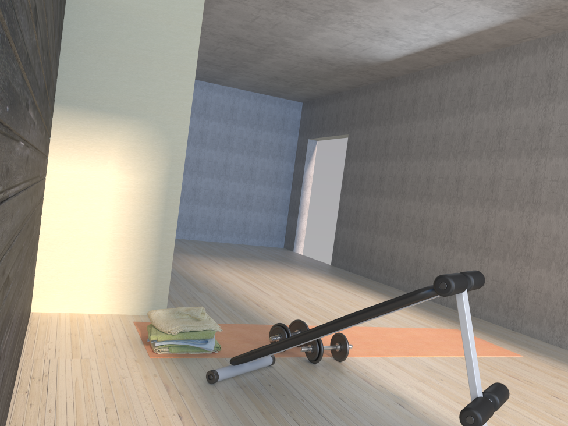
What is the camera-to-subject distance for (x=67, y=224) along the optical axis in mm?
3407

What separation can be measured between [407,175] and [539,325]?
2562 millimetres

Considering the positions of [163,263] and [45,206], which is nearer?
[45,206]

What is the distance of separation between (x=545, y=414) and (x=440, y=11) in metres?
3.41

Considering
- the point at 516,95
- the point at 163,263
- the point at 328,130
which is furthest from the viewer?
the point at 328,130

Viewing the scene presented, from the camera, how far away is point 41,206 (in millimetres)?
3002

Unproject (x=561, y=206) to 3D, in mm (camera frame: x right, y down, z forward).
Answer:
(2415, -53, 4489)

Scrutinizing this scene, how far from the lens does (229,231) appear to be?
936 centimetres

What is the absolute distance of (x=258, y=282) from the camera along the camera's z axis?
18.4ft

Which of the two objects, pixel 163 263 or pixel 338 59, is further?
pixel 338 59

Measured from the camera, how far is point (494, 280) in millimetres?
5077

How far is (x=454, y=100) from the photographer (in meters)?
5.90

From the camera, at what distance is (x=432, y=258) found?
5.94 meters

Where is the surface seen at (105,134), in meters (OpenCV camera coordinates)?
(-1.20, -0.53, 3.45)

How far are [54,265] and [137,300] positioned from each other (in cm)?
59

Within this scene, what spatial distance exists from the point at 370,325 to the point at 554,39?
312 cm

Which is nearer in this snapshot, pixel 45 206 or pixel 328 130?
pixel 45 206

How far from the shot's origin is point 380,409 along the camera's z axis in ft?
8.17

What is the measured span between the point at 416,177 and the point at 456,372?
3.47m

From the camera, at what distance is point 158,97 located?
357cm

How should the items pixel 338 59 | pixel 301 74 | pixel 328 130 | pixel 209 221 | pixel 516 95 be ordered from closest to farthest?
pixel 516 95
pixel 338 59
pixel 301 74
pixel 328 130
pixel 209 221

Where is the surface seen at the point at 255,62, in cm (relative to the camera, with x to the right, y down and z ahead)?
(-39, -209, 720)

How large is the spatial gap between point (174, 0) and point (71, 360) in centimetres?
243
